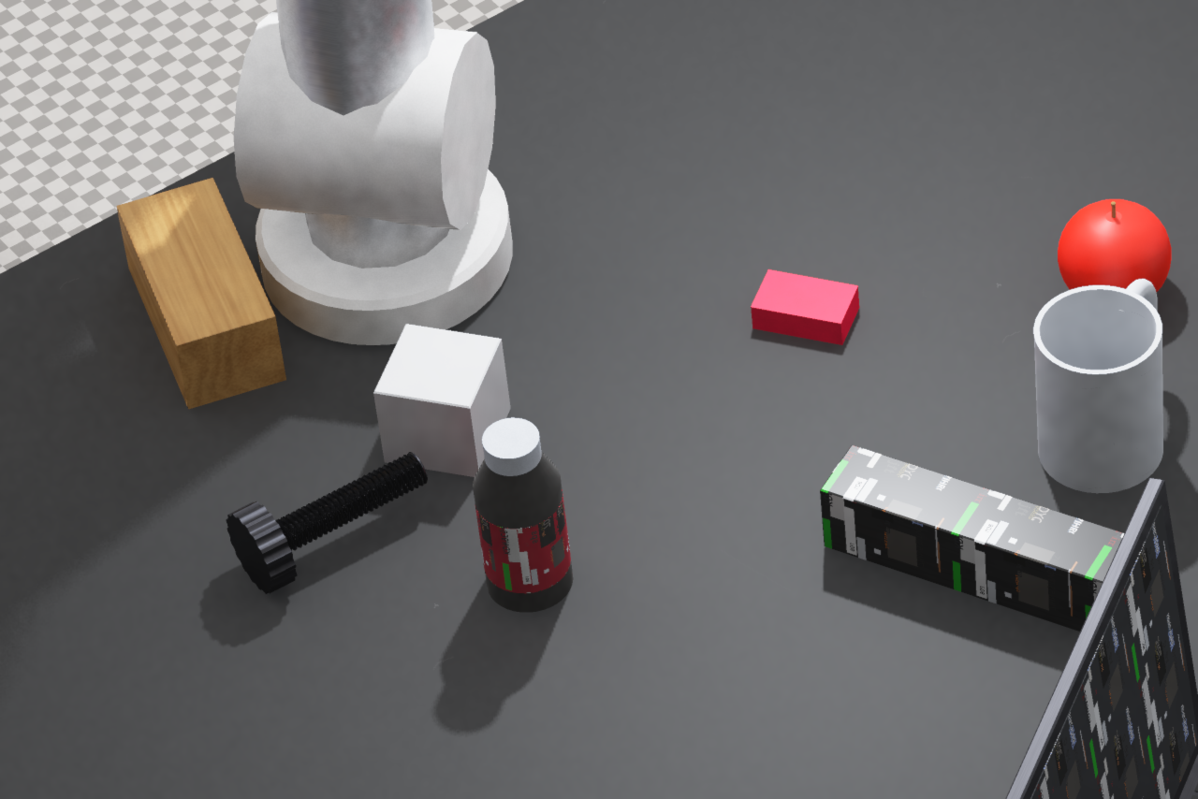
- Depth reading at the bottle at (521, 519) in cm?
- Looks like 277 centimeters.
- So how far away from us is the bolt at (299, 528) in this picture in cm?
- Maybe 284 centimeters.
- Find the distance between point (1149, 163) and the camera. (Unit: cm)
- I'd say 303 centimeters.
- Give an estimate of the distance between the block at (201, 293) and point (721, 55). (Unit: cm)
- They're about 37 centimeters apart.
- In three-dimensional space, how far apart are the bolt at (299, 528) and the bottle at (521, 519) in cm?
- Around 14 centimeters, point to point.
